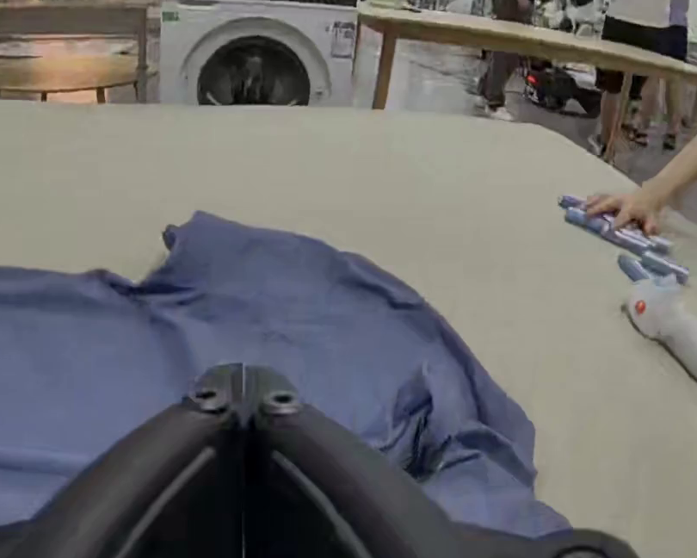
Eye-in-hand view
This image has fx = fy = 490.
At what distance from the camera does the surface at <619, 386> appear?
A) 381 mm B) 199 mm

A)

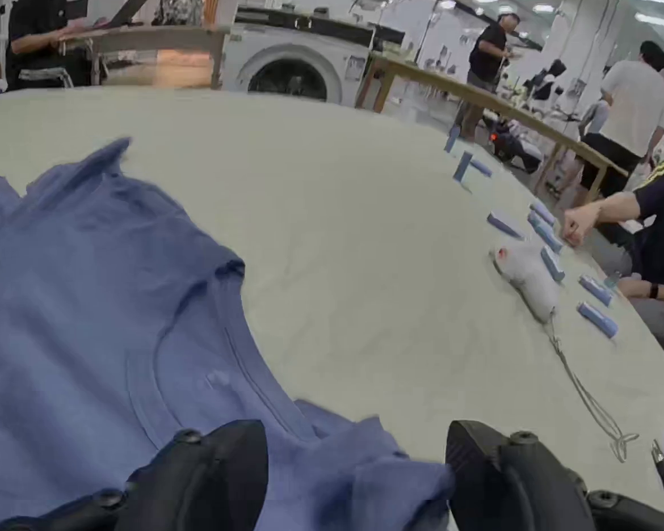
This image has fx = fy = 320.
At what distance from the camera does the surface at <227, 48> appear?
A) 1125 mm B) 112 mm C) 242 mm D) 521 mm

A)

